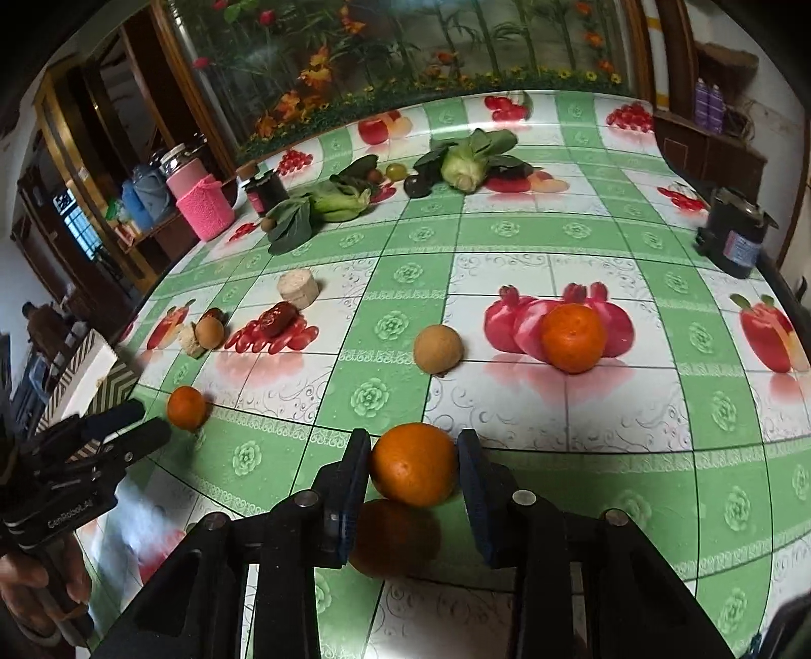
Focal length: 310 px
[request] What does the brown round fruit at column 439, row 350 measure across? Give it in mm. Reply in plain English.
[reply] About 26 mm, judging by the image.
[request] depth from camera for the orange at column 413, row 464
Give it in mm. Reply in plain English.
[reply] Its depth is about 104 mm.
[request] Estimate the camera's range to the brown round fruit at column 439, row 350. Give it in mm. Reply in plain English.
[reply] 147 mm from the camera.
